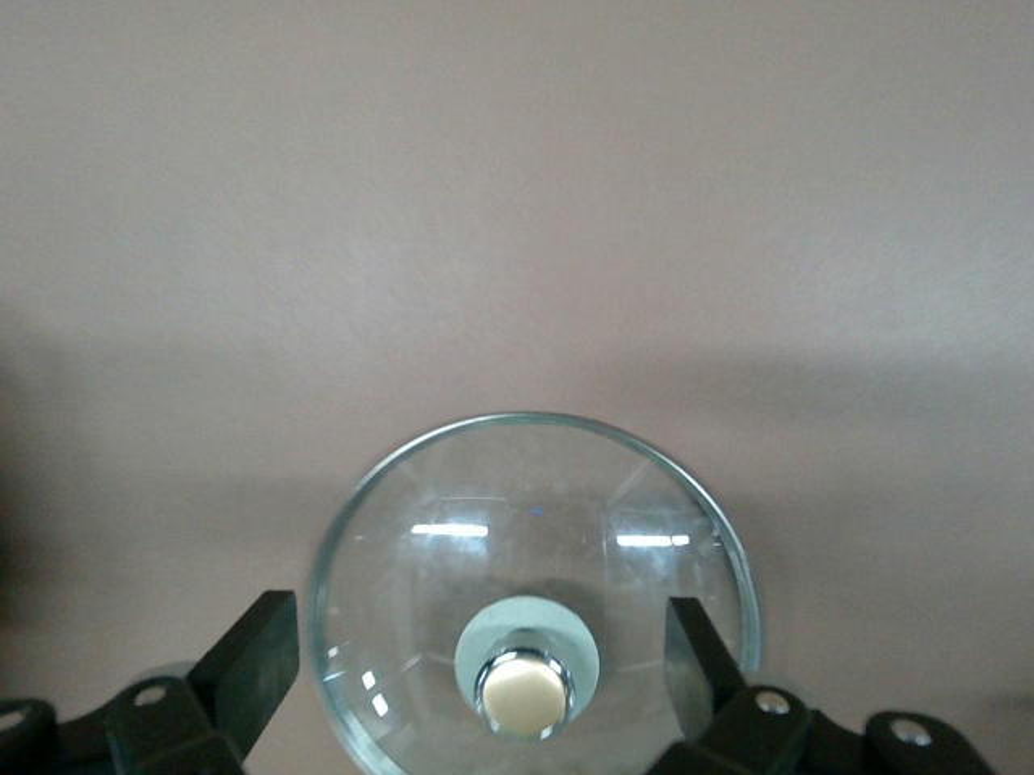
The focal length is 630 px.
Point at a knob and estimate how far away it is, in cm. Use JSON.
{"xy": [529, 693], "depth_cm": 28.0}
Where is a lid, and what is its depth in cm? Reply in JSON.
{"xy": [532, 501], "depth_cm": 32.8}
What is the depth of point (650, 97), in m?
0.306
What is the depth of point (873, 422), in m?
0.316
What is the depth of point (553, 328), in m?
0.321
